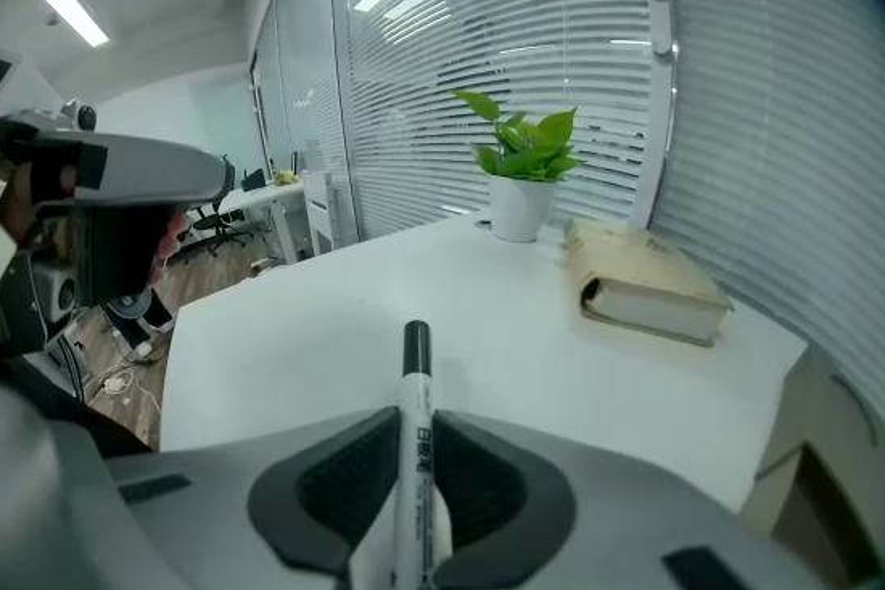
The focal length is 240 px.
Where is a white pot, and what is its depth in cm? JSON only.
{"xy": [520, 206], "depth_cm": 32.4}
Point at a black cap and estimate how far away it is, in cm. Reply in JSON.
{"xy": [417, 331], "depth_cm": 13.3}
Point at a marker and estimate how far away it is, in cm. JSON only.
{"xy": [412, 483], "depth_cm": 9.0}
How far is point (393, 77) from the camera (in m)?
0.592
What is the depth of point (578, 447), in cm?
12.2
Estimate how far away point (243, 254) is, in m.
2.114
